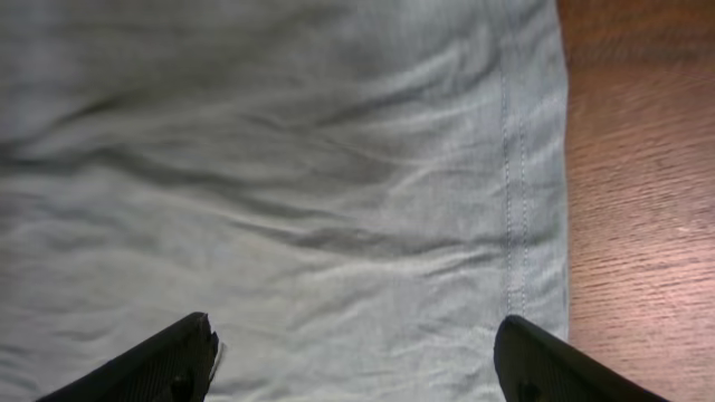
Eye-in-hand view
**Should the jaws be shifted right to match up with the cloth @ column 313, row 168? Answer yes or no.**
no

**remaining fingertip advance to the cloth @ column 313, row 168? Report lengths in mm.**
77

